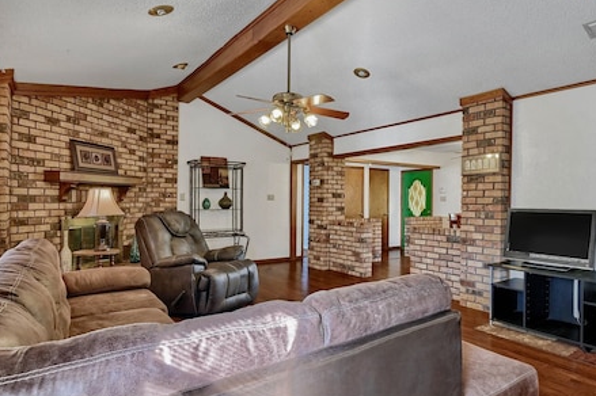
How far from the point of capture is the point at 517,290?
3.56 m

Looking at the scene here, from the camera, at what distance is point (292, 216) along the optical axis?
7.73m

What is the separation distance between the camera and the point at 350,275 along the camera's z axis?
6120 mm

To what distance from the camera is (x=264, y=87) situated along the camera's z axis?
213 inches

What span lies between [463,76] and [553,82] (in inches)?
31.0

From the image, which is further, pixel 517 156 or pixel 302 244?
pixel 302 244

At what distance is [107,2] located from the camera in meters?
2.81

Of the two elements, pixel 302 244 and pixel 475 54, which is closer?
pixel 475 54

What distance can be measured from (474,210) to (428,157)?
4.35m

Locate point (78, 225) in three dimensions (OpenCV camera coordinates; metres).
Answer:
(-2.56, 0.33, 4.91)

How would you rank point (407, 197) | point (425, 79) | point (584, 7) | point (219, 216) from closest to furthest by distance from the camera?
point (584, 7)
point (425, 79)
point (219, 216)
point (407, 197)

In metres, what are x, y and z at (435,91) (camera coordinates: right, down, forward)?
(1.50, -1.16, 4.38)

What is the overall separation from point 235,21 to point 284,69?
4.15 feet

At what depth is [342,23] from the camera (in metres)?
3.53

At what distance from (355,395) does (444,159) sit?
8217 mm

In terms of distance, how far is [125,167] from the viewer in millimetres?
5697

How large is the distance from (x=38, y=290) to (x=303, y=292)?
3.72 m

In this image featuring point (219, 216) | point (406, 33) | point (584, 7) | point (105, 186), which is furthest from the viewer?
point (219, 216)

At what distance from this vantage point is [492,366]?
5.74 feet

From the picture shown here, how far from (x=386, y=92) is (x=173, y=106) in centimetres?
322

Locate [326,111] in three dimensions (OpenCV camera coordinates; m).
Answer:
(0.29, -0.84, 4.00)

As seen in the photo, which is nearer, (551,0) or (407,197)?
(551,0)

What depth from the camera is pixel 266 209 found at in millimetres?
7420
